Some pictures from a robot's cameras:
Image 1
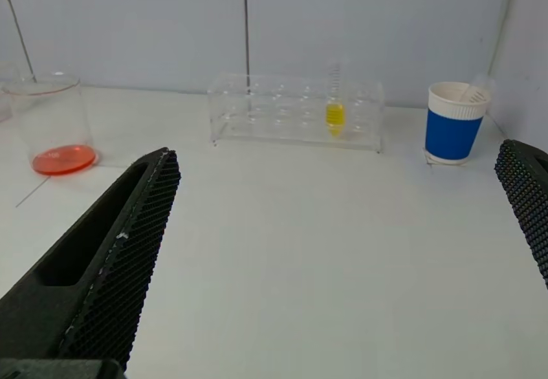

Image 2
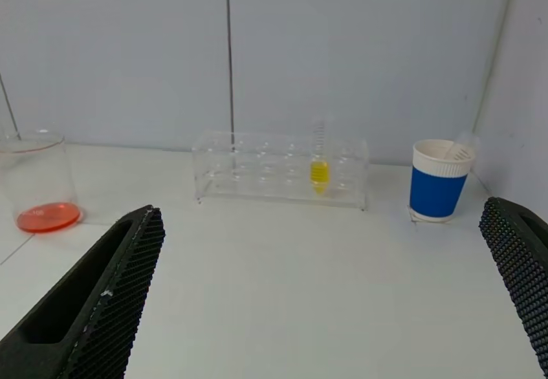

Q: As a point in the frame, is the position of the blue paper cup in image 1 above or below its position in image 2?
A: above
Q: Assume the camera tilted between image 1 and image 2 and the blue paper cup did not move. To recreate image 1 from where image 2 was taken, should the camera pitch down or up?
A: down
